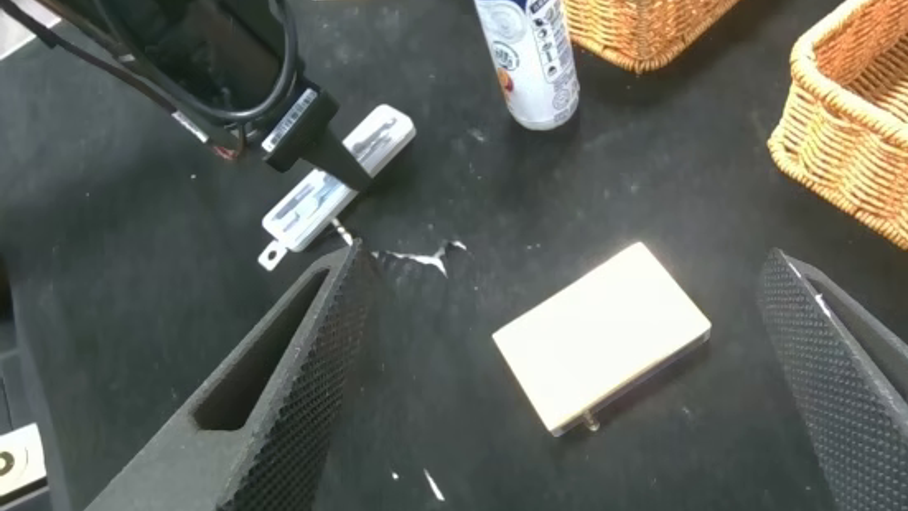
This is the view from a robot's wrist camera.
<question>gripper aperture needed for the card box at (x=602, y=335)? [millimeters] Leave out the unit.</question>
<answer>64</answer>
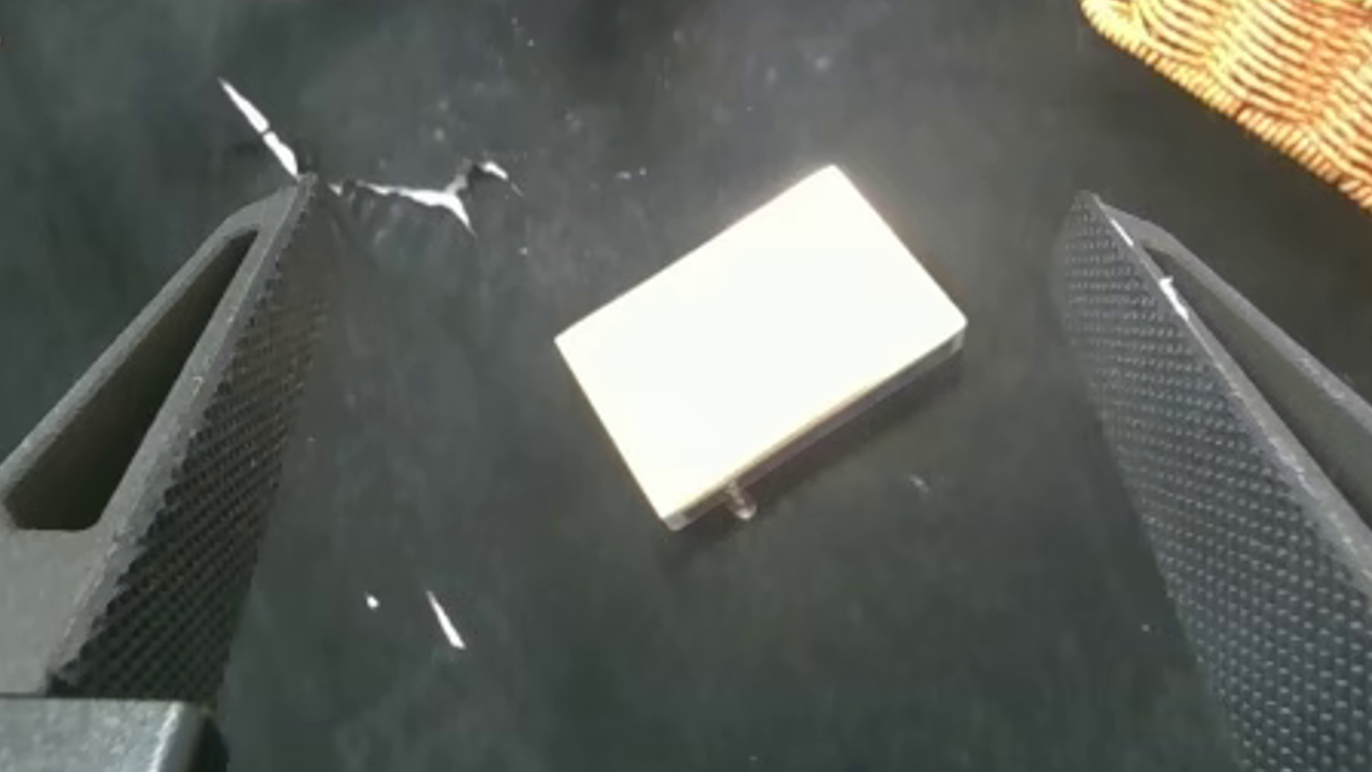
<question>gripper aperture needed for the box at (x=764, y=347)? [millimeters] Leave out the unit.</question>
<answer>64</answer>
